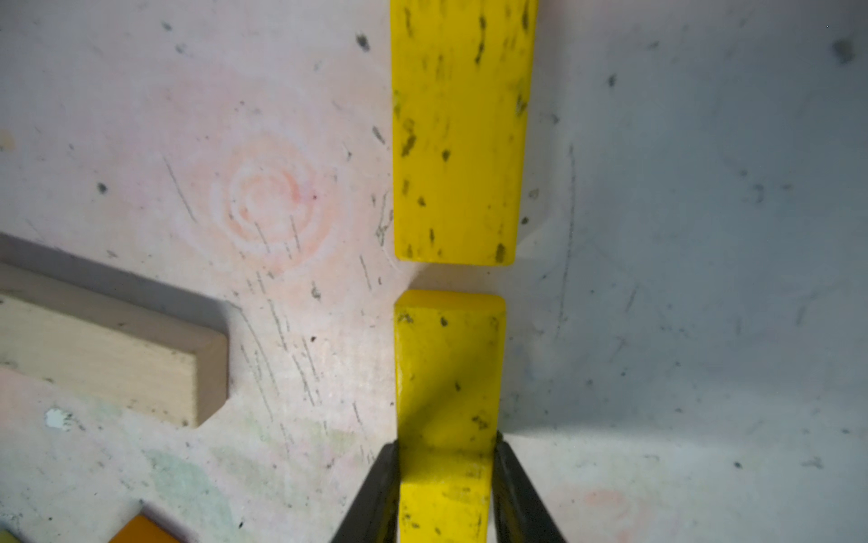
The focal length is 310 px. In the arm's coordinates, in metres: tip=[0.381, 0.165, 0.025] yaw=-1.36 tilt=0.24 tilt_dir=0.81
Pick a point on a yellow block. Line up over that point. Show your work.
Yellow block: at (462, 46)
Spot straight below the gripper: (439, 454)
Gap right in the picture ≈ 0.004 m
Gap up in the picture ≈ 0.100 m
Picture right, in the arm's axes = (cos(yaw), sin(yaw)) = (cos(-1.36), sin(-1.36)) = (0.209, -0.978)
Picture up, in the arm's axes = (-sin(yaw), cos(yaw)) = (0.978, 0.209)
Move = gap right × picture right + gap up × picture up = 0.004 × (0.209, -0.978) + 0.100 × (0.978, 0.209) = (0.099, 0.017) m
New position = tip + move = (0.381, 0.165) + (0.099, 0.017) = (0.480, 0.182) m
Length of the move = √(0.099² + 0.017²) = 0.100 m
Lined up already (within 0.02 m)? 0.100 ≥ 0.02, so no
